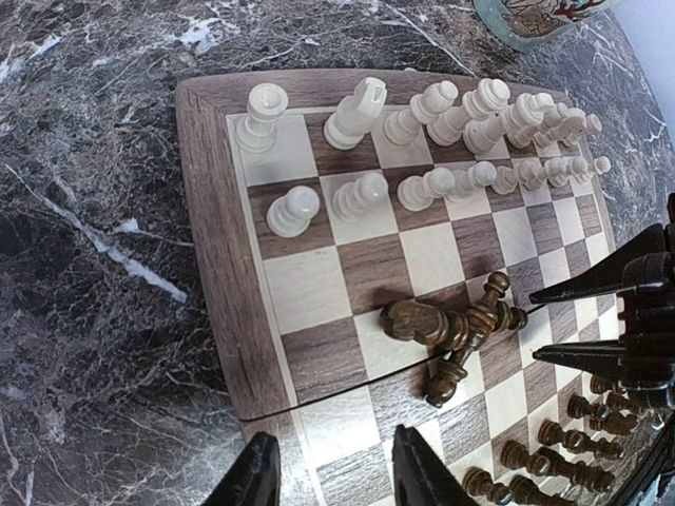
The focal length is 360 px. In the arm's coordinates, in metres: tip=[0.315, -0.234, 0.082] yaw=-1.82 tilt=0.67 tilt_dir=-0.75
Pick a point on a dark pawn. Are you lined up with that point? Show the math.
Dark pawn: pixel (479, 484)
Going straight down, the gripper lands at: (296, 410)
Error right in the image ~ 0.089 m
Error up in the image ~ -0.053 m
Image right, in the arm's axes = (cos(yaw), sin(yaw)) = (cos(-1.82), sin(-1.82)) = (-0.247, -0.969)
Image up, in the arm's axes = (-sin(yaw), cos(yaw)) = (0.969, -0.247)
Move = error right * image right + error up * image up = 0.089 * (-0.247, -0.969) + (-0.053) * (0.969, -0.247) = (-0.073, -0.073) m
Goal = tip + move = (0.315, -0.234) + (-0.073, -0.073) = (0.242, -0.307) m
Distance to move = sqrt((-0.073)**2 + (-0.073)**2) = 0.103 m
Lined up (within 0.02 m)? 0.103 >= 0.02, so no
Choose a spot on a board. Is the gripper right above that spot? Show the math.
Board: pixel (312, 368)
Going straight down, the gripper lands at: (296, 410)
Error right in the image ~ 0.006 m
Error up in the image ~ 0.017 m
Image right, in the arm's axes = (cos(yaw), sin(yaw)) = (cos(-1.82), sin(-1.82)) = (-0.247, -0.969)
Image up, in the arm's axes = (-sin(yaw), cos(yaw)) = (0.969, -0.247)
Move = error right * image right + error up * image up = 0.006 * (-0.247, -0.969) + 0.017 * (0.969, -0.247) = (0.015, -0.010) m
Goal = tip + move = (0.315, -0.234) + (0.015, -0.010) = (0.330, -0.244) m
Distance to move = sqrt(0.015**2 + (-0.010)**2) = 0.018 m
Lined up (within 0.02 m)? 0.018 < 0.02, so yes
